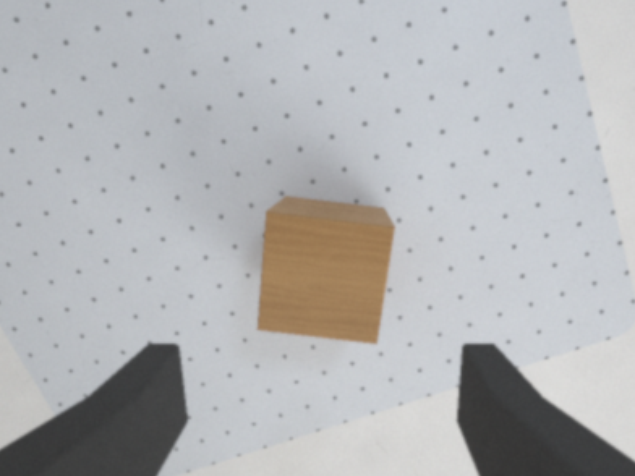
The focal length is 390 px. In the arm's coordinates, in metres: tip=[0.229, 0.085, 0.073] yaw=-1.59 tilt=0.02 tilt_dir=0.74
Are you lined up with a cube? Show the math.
Cube: pixel (324, 269)
Where the gripper would land: (333, 282)
Gap right in the picture ≈ -0.004 m
Gap up in the picture ≈ 0.006 m
Picture right, in the arm's axes = (cos(yaw), sin(yaw)) = (cos(-1.59), sin(-1.59)) = (-0.019, -1.000)
Picture up, in the arm's axes = (-sin(yaw), cos(yaw)) = (1.000, -0.019)
Move = gap right × picture right + gap up × picture up = -0.004 × (-0.019, -1.000) + 0.006 × (1.000, -0.019) = (0.006, 0.004) m
Target = tip + move = (0.229, 0.085) + (0.006, 0.004) = (0.235, 0.089) m
Length of the move = √(0.006² + 0.004²) = 0.007 m
Lined up (within 0.02 m)? 0.007 < 0.02, so yes
